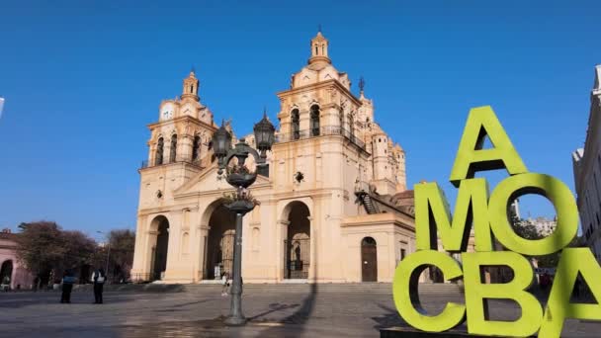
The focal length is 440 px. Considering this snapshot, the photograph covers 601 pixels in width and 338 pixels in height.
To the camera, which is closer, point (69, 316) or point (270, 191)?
point (69, 316)

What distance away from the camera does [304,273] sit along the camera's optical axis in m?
34.3

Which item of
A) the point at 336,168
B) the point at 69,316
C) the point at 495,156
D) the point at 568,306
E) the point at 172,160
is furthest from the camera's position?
the point at 172,160

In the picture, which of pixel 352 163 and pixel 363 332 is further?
pixel 352 163

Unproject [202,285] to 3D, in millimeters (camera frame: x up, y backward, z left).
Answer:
(-8542, -32156, 7233)

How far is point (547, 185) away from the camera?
715cm

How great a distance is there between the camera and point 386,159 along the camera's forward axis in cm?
6350

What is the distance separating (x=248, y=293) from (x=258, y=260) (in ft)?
17.4

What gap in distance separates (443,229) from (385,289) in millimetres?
18660

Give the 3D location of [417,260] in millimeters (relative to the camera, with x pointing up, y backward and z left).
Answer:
(-1691, -8086, -2166)

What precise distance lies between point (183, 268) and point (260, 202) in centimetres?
885

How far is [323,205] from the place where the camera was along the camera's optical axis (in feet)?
103

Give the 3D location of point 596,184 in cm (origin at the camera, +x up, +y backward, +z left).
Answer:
(-82, -2341, -1585)

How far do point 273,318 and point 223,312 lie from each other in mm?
2876

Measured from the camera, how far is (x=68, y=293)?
18.5m

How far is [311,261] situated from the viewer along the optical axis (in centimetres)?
3092

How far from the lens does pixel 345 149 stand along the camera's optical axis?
108ft

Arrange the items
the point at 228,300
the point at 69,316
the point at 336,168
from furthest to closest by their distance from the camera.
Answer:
the point at 336,168 → the point at 228,300 → the point at 69,316

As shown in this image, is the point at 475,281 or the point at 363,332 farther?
the point at 363,332

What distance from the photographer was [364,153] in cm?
3600

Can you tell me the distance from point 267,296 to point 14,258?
41956mm

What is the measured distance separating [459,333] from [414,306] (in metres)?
0.87

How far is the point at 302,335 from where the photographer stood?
861cm
